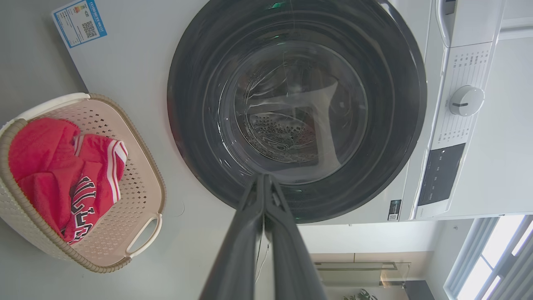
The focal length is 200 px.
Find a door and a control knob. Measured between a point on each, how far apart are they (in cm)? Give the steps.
Door: pixel (297, 108), depth ≈ 42.5 cm
Control knob: pixel (466, 99), depth ≈ 34.3 cm
Offset in the image plane ≈ 28.7 cm
Depth offset = 42.5 − 34.3 = 8.2 cm
Total distance = √(offset in the image plane² + depth offset²) = √(28.7² + 8.2²) = 29.8 cm
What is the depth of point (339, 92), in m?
0.381
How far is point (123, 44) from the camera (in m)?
0.349
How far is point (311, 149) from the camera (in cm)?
44.8
